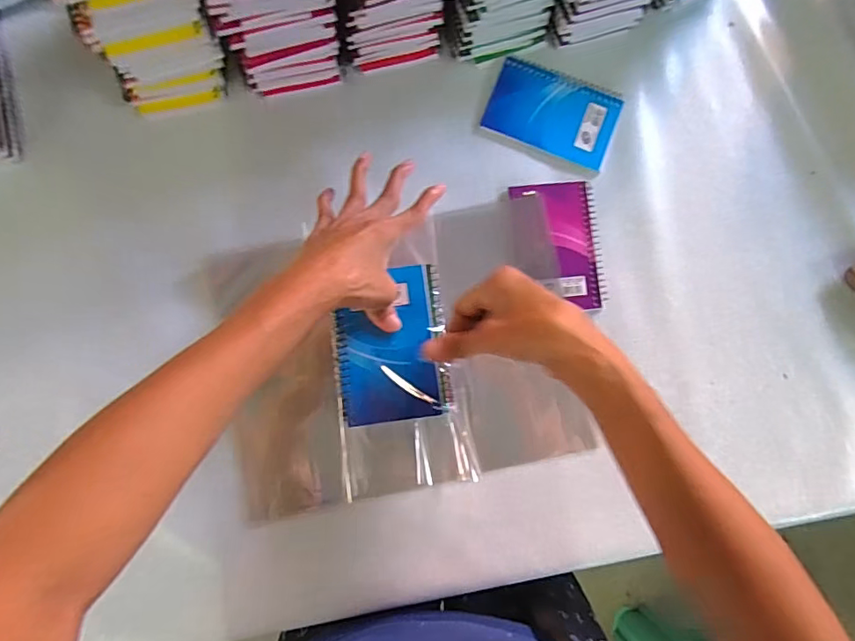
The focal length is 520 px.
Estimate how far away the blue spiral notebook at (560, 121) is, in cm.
53.7
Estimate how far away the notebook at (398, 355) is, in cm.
45.0
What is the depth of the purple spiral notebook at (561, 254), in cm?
51.6
